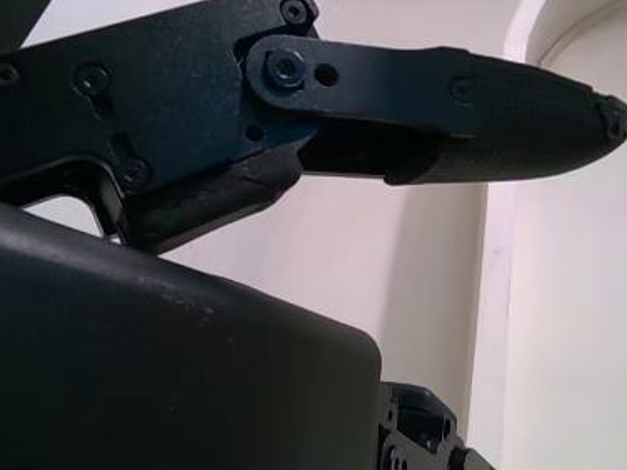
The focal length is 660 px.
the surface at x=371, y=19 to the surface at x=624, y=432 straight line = 76.0 cm.
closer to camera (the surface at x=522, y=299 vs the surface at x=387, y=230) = The surface at x=522, y=299.
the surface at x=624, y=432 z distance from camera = 84.0 cm.
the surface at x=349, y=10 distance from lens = 114.7 cm.
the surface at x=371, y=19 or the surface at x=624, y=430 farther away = The surface at x=371, y=19.
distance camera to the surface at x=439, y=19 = 112.0 cm.
